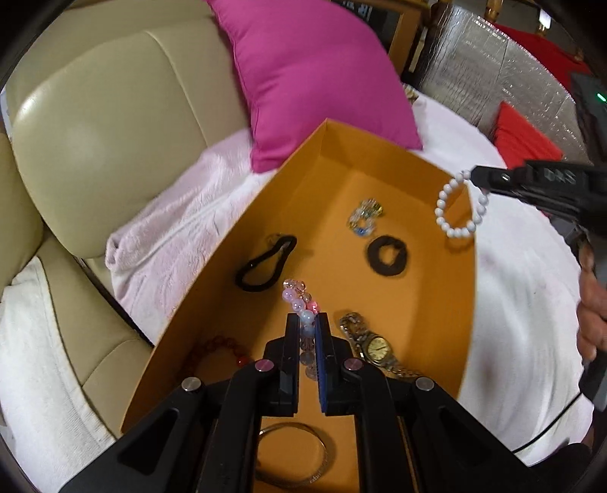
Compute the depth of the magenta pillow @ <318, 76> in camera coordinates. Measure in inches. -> around 8.9in
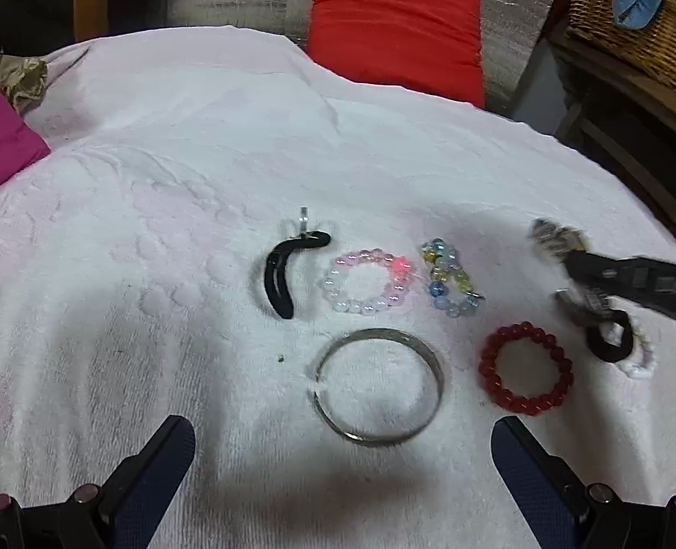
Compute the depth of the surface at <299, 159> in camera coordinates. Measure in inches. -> around 11.1in
